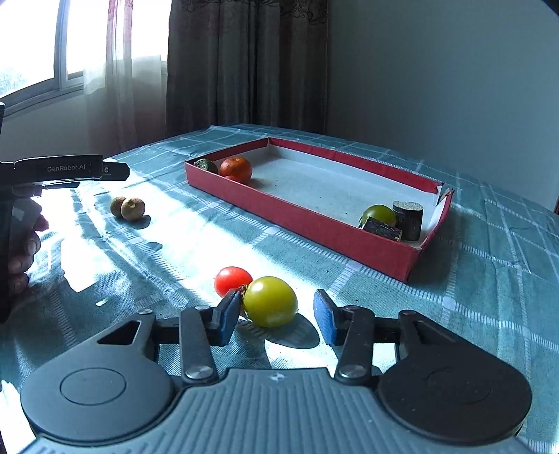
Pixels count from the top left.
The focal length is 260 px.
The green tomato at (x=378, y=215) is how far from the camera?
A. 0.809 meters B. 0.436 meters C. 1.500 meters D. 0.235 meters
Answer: D
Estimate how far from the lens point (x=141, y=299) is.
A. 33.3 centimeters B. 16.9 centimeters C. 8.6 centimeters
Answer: B
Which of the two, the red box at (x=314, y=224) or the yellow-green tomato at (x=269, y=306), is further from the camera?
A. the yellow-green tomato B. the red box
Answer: B
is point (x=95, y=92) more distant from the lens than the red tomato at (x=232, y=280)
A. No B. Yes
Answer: B
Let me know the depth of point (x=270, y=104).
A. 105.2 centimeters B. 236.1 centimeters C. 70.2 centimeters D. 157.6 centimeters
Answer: A
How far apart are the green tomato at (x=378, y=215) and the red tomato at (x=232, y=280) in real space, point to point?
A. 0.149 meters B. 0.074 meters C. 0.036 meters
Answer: A
